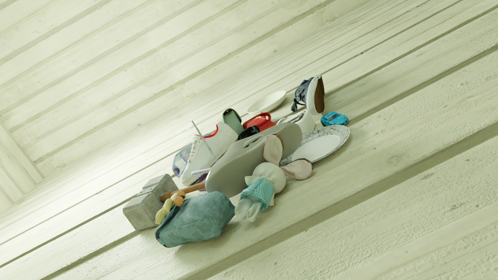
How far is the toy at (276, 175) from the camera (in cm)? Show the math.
Opposite edges: (301, 158), (249, 221)
True span across the view ~ 17.9 cm
Apparent span = sqrt((301 - 249)**2 + (221 - 158)**2) = 82 px
Focal length ~ 360 px
Depth = focal length * true span / apparent span = 360 * 17.9 / 82 = 78.6 cm
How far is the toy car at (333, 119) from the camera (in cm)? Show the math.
Opposite edges: (320, 120), (348, 118)
True span across the view ~ 7.7 cm
Apparent span = sqrt((348 - 320)**2 + (120 - 118)**2) = 28 px
Depth = focal length * true span / apparent span = 360 * 7.7 / 28 = 99.0 cm
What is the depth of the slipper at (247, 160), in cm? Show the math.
Opposite edges: (206, 190), (295, 123)
True span across the view ~ 27.0 cm
Apparent span = sqrt((295 - 206)**2 + (190 - 123)**2) = 111 px
Depth = focal length * true span / apparent span = 360 * 27.0 / 111 = 87.6 cm
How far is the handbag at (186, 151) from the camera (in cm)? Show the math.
Opposite edges: (209, 132), (177, 177)
True span across the view ~ 19.1 cm
Apparent span = sqrt((209 - 177)**2 + (177 - 132)**2) = 55 px
Depth = focal length * true span / apparent span = 360 * 19.1 / 55 = 125.0 cm
